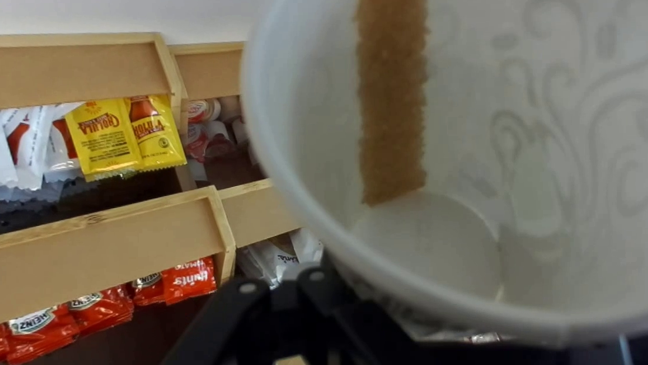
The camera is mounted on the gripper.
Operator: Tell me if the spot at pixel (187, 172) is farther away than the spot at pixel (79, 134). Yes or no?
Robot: Yes
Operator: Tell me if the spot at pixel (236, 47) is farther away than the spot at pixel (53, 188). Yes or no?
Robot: Yes
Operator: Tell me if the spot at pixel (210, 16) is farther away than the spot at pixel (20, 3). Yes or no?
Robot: Yes
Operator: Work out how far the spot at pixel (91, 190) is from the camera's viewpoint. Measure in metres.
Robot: Around 0.384 m
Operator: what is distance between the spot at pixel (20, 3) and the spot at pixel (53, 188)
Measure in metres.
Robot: Around 0.125 m
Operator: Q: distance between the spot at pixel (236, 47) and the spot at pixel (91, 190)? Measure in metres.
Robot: Around 0.179 m
